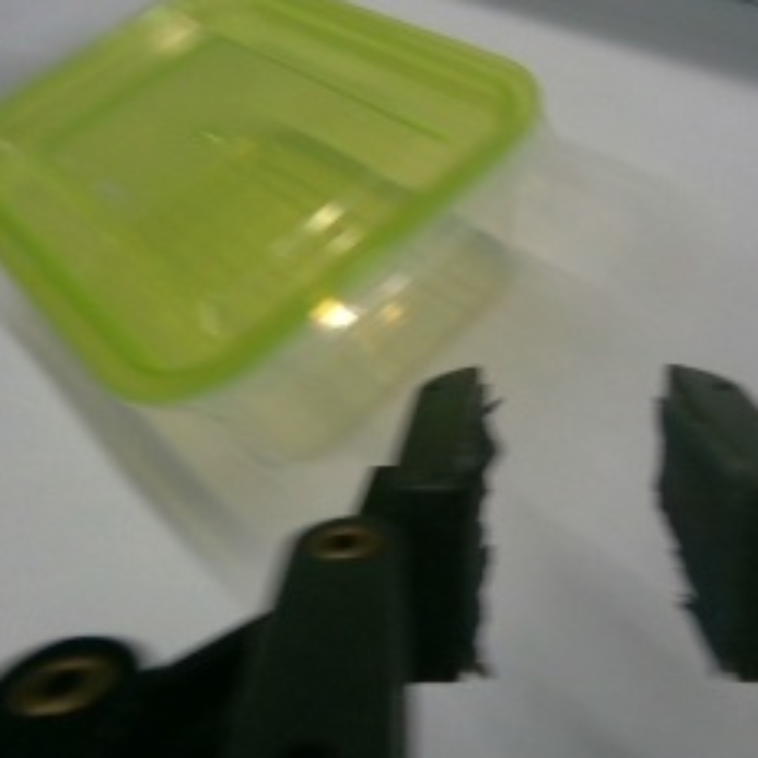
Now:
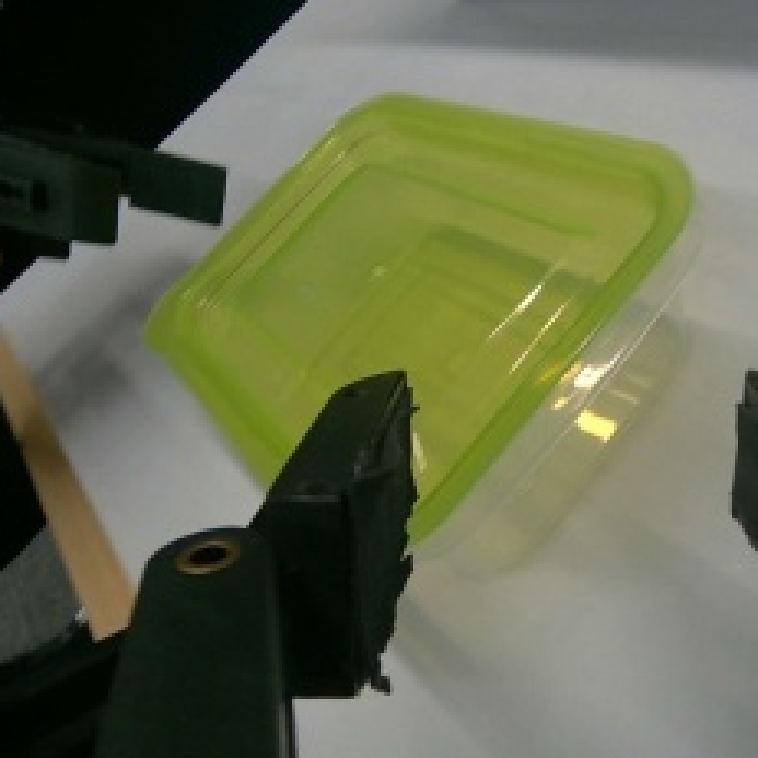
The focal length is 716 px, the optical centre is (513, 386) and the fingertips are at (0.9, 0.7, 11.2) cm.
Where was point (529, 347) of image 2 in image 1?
[338, 241]
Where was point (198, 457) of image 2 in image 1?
out of view
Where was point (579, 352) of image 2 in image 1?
[390, 252]
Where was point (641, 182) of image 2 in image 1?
[493, 95]
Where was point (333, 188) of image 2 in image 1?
[177, 53]
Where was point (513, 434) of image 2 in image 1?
[310, 317]
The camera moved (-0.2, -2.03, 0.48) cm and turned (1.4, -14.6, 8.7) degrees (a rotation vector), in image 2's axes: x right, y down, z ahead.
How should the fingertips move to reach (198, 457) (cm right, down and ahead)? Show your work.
Same point in image 1: out of view, so can't triangulate
Depth by eye ≈ 26.0 cm
Right of the camera = (x - centre x) · depth / focal length = (198 - 513) · 26.0 / 716 = -11.4 cm
Down from the camera = (y - centre y) · depth / focal length = (457 - 386) · 26.0 / 716 = 2.6 cm
Offset = (right, down, depth) - fingertips = (-11.4, 2.6, 26.0) - (0.9, 0.7, 11.2) = (-12.3, 1.9, 14.8) cm
Is that point where the fingertips would close? no
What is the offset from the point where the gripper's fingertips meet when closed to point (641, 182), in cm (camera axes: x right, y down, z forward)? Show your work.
Same point in image 1: (493, 95)
Lens distortion: small
Without the rotation = (493, 95) rotated by (-1.4, 14.6, -8.7) degrees = (633, 103)
Disparity in y = 103 - 182 = -79 px
Pixels from centre = 103 - 386 = -283 px
Depth = (focal length · move down - pixels from centre · move ahead) / disparity = (716 · (-2.03) - (-283) · 0.48) / (-79) = (-1453.48 - (-135.84)) / (-79) = -1317.64 / (-79) = 16.7 cm
Right of the camera = (x - centre x) · depth / focal length = (641 - 513) · 16.7 / 716 = 3.0 cm
Down from the camera = (y - centre y) · depth / focal length = (182 - 386) · 16.7 / 716 = -4.8 cm
Offset = (right, down, depth) - fingertips = (3.0, -4.8, 16.7) - (0.9, 0.7, 11.2) = (2.1, -5.5, 5.5) cm
Is that point where the fingertips would close? no
